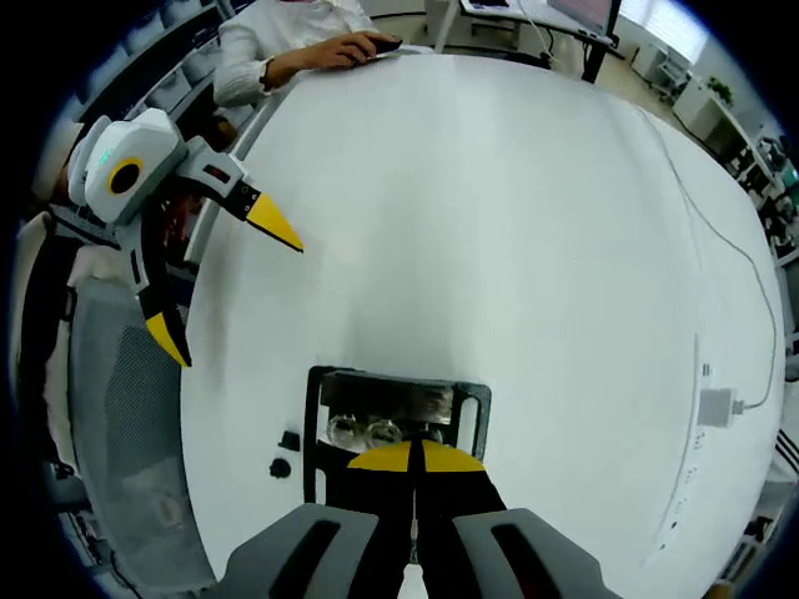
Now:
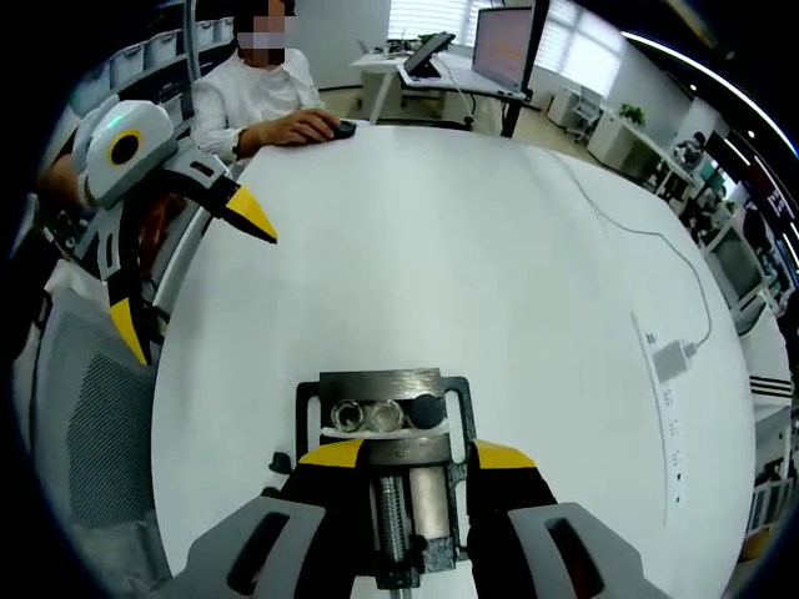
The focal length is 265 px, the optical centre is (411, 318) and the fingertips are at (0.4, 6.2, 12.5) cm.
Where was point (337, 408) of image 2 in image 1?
[335, 421]
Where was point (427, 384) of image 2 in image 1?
[431, 409]
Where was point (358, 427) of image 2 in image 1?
[351, 442]
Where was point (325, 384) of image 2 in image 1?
[329, 394]
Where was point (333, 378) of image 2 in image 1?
[341, 387]
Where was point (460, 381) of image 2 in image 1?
[482, 390]
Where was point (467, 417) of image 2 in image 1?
[480, 431]
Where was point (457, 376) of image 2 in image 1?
[481, 384]
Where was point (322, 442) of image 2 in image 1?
[320, 444]
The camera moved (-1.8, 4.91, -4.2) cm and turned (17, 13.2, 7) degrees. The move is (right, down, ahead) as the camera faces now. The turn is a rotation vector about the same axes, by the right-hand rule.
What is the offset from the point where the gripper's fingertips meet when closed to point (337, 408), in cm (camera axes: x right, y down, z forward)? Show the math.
Same point in image 1: (335, 421)
Lens distortion: small
Corrected for the turn = (335, 421) rotated by (-17, -13.2, -7) degrees = (262, 563)
Shift in y = 563 - 408 = 155 px
Pixels from centre = 563 - 318 = 245 px
Depth = (focal length * move down - pixels from centre * move ahead) / shift = (265 * 4.91 - 245 * (-4.2)) / 155 = (1301.15 - (-1029)) / 155 = 2330.15 / 155 = 15.0 cm
Right of the camera ~ -4.5 cm
Down from the camera ~ 5.5 cm
Offset = (right, down, depth) - fingertips = (-4.5, 5.5, 15.0) - (0.4, 6.2, 12.5) = (-4.9, -0.7, 2.5) cm
If I closed now, would that point be between the fingertips? no
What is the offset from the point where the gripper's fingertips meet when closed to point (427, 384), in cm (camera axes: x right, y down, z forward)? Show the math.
Same point in image 1: (431, 409)
Lens distortion: small
Corrected for the turn = (431, 409) rotated by (-17, -13.2, -7) degrees = (386, 511)
Shift in y = 511 - 384 = 127 px
Pixels from centre = 511 - 318 = 193 px
Depth = (focal length * move down - pixels from centre * move ahead) / shift = (265 * 4.91 - 193 * (-4.2)) / 127 = (1301.15 - (-810.6)) / 127 = 2111.75 / 127 = 16.6 cm
Right of the camera ~ 1.0 cm
Down from the camera ~ 4.3 cm
Offset = (right, down, depth) - fingertips = (1.0, 4.3, 16.6) - (0.4, 6.2, 12.5) = (0.6, -1.9, 4.1) cm
If I closed now, would that point be between the fingertips? no
